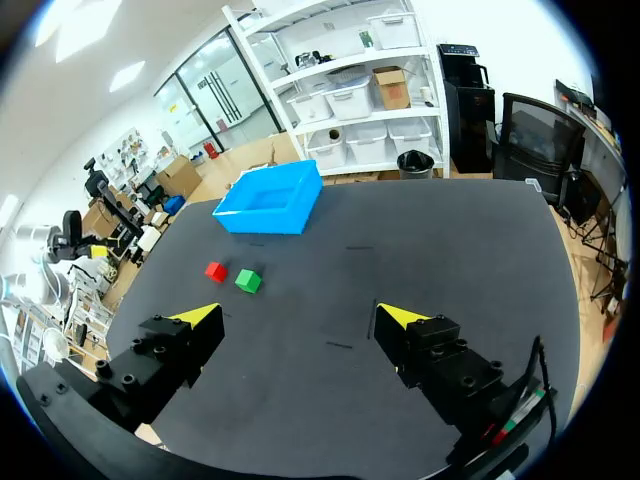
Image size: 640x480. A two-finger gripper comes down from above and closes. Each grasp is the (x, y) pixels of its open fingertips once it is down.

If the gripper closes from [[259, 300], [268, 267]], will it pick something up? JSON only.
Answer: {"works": false, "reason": "slips"}

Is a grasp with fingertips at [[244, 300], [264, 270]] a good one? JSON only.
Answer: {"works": true}

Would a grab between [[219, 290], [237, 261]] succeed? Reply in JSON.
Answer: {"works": false, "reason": "misses"}

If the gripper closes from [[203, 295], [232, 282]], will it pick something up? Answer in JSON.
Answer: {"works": false, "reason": "misses"}

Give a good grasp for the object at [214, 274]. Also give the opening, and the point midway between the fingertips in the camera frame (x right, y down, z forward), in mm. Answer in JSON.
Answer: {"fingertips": [[205, 280], [233, 268]], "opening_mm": 82, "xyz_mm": [-191, 88, 418]}

